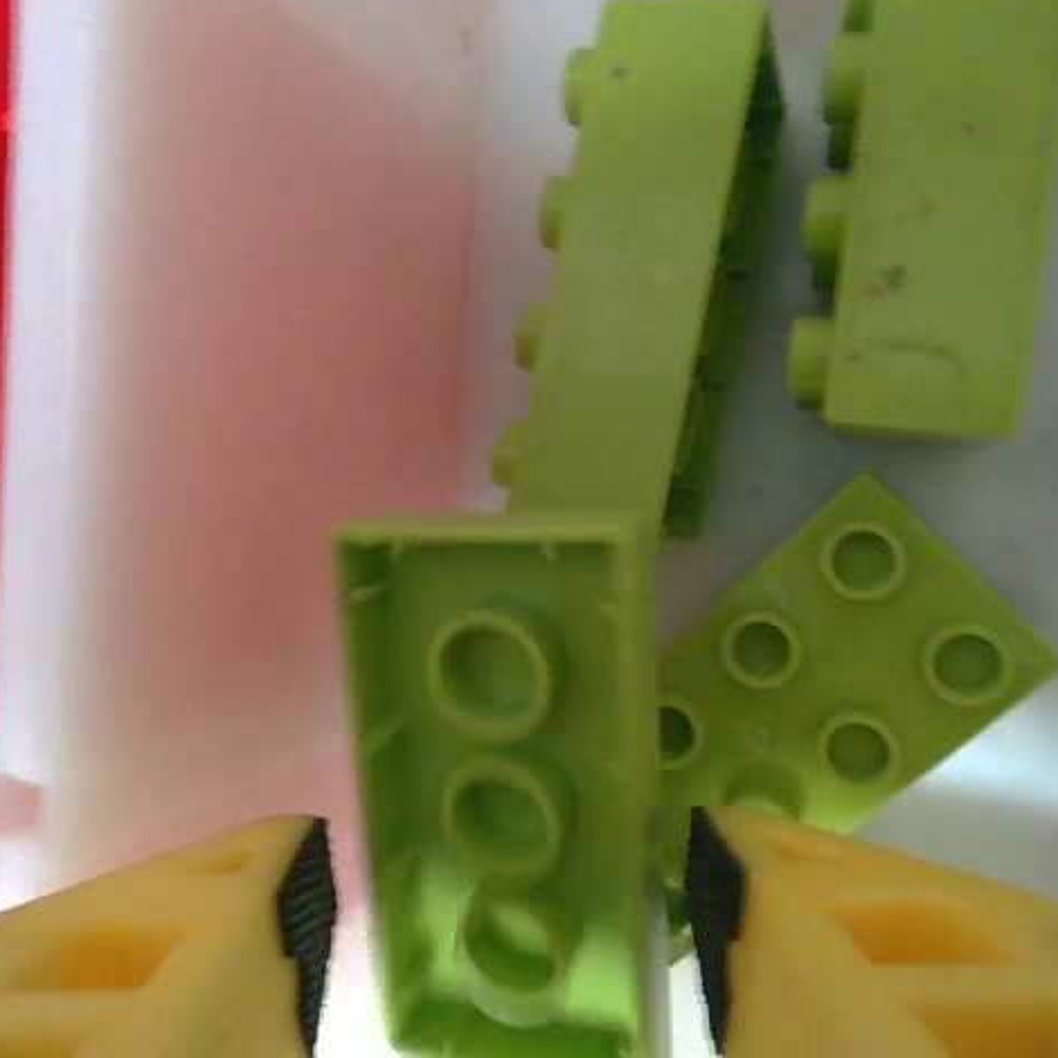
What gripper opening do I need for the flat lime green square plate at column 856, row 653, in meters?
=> Roughly 0.030 meters.
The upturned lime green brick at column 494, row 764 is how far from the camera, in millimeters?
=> I'd say 89 millimeters.
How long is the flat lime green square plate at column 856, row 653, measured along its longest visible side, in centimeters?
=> 4.3 centimeters.
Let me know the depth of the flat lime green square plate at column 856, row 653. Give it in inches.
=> It's about 4.2 inches away.
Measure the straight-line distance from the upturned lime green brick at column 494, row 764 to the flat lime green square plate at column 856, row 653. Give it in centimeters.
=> It's about 4.7 centimeters.
